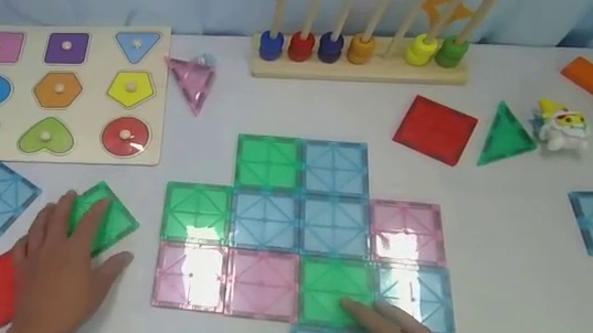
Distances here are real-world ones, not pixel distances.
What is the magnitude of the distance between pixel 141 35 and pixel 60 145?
7.87 inches

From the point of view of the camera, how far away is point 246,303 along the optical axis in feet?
1.843

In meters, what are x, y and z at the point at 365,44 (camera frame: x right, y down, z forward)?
(0.082, -0.165, 0.659)

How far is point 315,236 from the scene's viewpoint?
596 mm

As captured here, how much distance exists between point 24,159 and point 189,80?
230 millimetres

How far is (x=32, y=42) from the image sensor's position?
65.0cm

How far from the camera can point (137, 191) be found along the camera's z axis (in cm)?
60.0

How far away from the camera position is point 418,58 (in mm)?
680

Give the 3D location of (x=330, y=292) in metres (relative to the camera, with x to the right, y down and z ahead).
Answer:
(0.031, 0.142, 0.578)

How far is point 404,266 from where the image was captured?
59.9 cm

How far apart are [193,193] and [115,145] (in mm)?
117

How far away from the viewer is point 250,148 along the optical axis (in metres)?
0.633

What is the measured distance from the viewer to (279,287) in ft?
1.880

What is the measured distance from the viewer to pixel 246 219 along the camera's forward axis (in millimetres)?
596

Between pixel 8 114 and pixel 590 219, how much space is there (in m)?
0.673

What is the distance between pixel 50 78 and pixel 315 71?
13.48 inches

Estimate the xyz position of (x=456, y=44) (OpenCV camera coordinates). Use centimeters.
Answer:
(18.6, -16.4, 66.6)

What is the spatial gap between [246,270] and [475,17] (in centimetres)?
40.1
